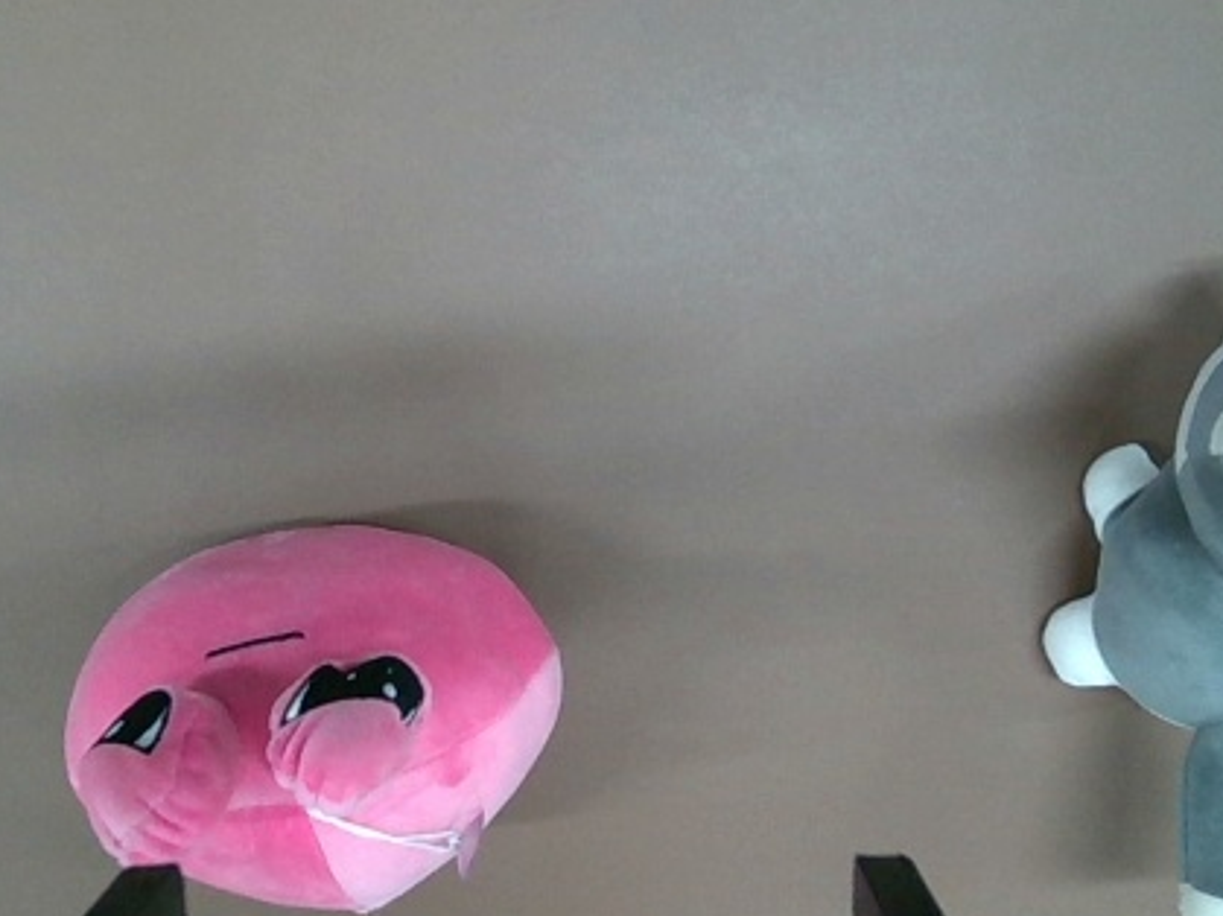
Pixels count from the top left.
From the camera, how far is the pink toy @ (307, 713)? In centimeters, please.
33.4 cm.
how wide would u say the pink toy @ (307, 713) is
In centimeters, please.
16.8 cm.
